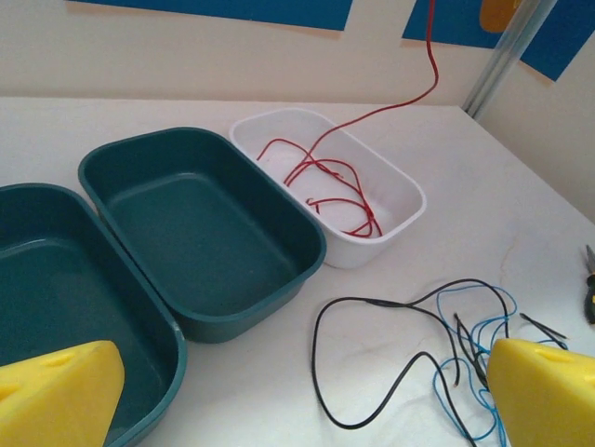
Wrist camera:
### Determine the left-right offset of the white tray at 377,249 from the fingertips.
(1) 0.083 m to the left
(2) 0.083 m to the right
2

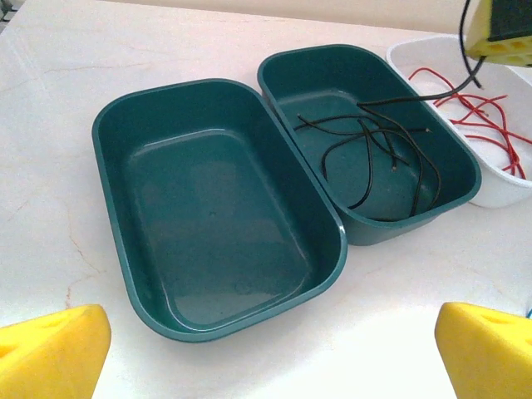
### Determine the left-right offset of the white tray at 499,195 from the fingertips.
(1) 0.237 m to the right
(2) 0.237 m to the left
1

